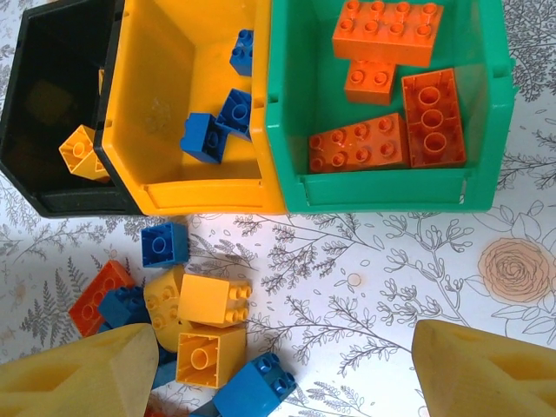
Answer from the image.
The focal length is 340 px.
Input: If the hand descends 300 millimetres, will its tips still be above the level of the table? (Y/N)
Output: N
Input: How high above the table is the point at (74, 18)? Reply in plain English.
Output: Relative to the table, the height of the point at (74, 18) is 66 millimetres.
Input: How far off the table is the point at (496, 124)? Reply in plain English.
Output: Relative to the table, the height of the point at (496, 124) is 70 millimetres.
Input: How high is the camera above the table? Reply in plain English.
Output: The lens's height over the table is 244 millimetres.
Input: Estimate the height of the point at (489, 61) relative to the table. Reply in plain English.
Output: Measured up from the table, the point at (489, 61) is at 78 millimetres.
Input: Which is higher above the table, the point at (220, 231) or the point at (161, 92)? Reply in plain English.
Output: The one that's higher is the point at (161, 92).
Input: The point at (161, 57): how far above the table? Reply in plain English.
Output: Relative to the table, the height of the point at (161, 57) is 46 millimetres.
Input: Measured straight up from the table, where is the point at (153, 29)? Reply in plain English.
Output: The point at (153, 29) is 59 millimetres above the table.
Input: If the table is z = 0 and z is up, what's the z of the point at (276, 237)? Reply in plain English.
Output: Measured up from the table, the point at (276, 237) is at 0 millimetres.
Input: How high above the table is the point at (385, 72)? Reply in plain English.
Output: The point at (385, 72) is 23 millimetres above the table.
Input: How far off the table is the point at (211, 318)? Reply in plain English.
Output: Relative to the table, the height of the point at (211, 318) is 32 millimetres.
